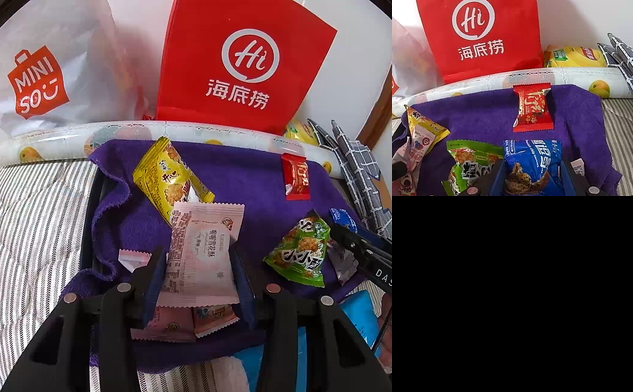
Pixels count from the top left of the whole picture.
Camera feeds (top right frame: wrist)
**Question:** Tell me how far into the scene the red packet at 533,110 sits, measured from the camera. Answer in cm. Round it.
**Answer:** 19 centimetres

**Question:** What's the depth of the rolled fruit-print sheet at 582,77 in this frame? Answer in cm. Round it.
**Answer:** 22 centimetres

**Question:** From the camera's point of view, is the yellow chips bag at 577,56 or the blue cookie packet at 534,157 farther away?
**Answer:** the yellow chips bag

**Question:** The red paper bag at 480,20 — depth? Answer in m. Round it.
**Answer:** 0.23 metres

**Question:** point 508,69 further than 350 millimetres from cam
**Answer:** no

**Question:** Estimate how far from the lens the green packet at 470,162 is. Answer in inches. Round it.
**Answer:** 5 inches

